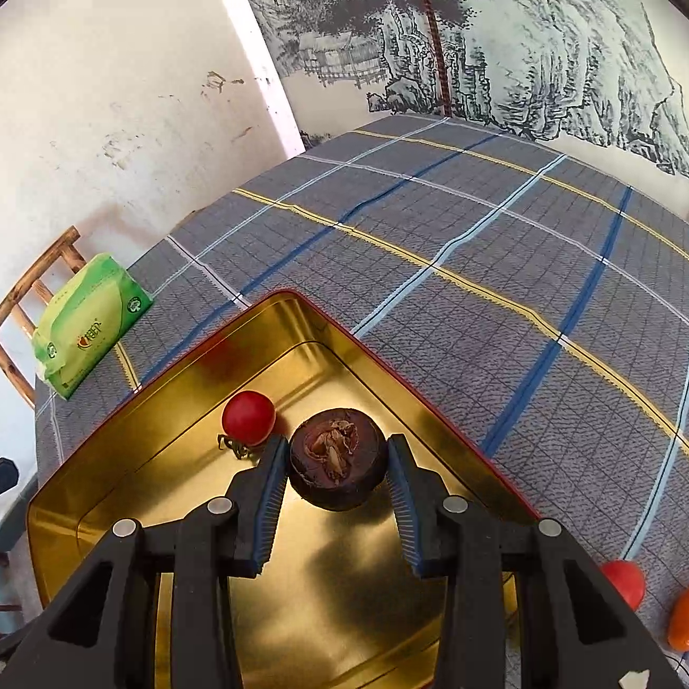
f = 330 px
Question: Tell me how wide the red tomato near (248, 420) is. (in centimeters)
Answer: 2.7

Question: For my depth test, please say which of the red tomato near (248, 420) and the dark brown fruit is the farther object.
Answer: red tomato

